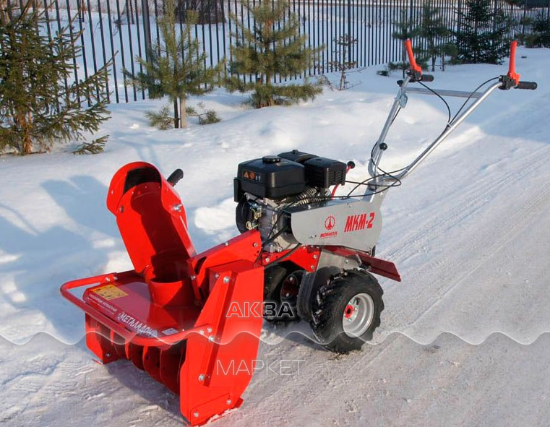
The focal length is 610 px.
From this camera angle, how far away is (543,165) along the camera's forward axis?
7758 millimetres

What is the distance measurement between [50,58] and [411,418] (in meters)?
5.60

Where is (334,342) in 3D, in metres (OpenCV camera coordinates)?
(0.36, 0.77, 3.65)

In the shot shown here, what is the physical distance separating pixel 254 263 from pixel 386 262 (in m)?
1.06

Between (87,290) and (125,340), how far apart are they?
0.42 metres

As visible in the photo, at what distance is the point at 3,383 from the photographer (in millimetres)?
3377

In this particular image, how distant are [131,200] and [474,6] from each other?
53.6ft

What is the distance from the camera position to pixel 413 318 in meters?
4.20

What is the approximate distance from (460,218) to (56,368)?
4065 millimetres

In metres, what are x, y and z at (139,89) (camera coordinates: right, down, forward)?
(-2.00, -1.82, 8.96)

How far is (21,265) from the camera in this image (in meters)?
4.63

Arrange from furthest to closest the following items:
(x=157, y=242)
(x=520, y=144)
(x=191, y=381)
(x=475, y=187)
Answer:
(x=520, y=144) > (x=475, y=187) > (x=157, y=242) > (x=191, y=381)

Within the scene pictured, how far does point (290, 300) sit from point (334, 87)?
29.5 feet

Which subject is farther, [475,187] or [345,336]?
[475,187]

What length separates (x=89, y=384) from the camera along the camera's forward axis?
11.2ft

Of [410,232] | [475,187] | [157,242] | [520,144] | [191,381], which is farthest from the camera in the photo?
[520,144]

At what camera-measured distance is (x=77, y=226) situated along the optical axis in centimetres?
541

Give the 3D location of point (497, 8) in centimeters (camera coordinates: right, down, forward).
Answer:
(784, -723, 2145)

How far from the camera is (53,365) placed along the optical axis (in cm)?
357

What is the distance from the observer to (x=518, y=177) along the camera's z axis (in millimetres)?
7262

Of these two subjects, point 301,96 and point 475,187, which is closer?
point 475,187

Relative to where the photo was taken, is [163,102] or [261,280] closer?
[261,280]

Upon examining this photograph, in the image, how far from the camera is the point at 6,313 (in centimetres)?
407
